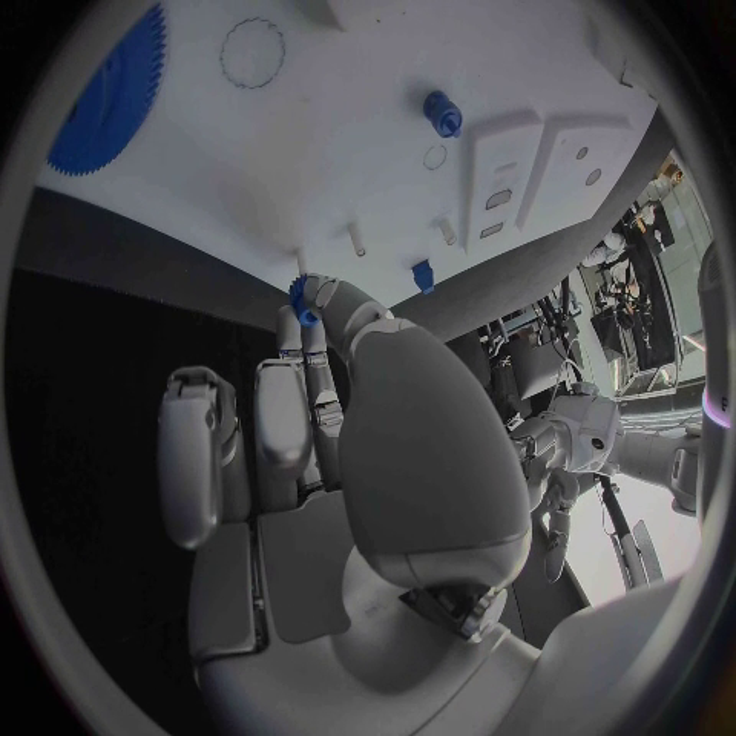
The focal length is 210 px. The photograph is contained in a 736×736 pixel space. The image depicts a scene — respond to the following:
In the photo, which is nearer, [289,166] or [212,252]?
[289,166]

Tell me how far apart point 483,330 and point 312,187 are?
1.755 metres

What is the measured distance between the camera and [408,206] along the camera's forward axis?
119 millimetres

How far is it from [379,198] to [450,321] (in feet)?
1.209

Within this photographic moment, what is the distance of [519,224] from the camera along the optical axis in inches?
6.03

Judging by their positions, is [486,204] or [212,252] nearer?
[212,252]

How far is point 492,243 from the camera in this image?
0.575ft

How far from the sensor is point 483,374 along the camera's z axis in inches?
49.42

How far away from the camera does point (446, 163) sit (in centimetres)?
9.3

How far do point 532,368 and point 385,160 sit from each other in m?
1.712

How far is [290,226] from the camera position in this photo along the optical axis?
10.4cm

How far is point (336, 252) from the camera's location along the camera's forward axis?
14.0 centimetres

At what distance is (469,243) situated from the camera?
16.5cm

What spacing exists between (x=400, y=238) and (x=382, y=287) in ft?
0.208

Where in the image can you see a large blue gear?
(103,95)

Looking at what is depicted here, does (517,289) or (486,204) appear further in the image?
(517,289)

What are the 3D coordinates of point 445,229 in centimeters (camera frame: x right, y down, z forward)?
(6.6, -8.8, 14.2)

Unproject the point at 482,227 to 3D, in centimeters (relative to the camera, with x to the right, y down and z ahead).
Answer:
(10.5, -9.8, 14.7)
